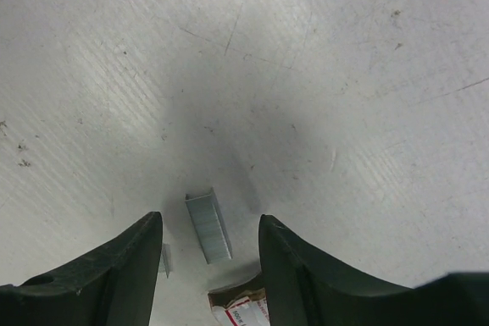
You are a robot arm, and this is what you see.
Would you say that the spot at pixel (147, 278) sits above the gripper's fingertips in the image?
No.
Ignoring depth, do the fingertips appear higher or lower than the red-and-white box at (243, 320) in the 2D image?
In the 2D image, the fingertips appear higher than the red-and-white box at (243, 320).
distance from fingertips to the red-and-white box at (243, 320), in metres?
Right now, the red-and-white box at (243, 320) is 0.058 metres from the gripper tips.
